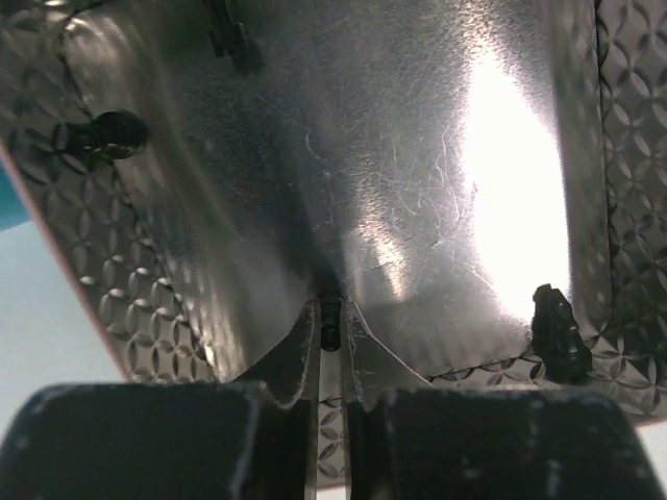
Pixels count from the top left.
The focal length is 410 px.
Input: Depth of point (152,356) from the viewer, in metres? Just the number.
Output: 0.136
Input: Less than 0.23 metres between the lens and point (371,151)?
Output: yes
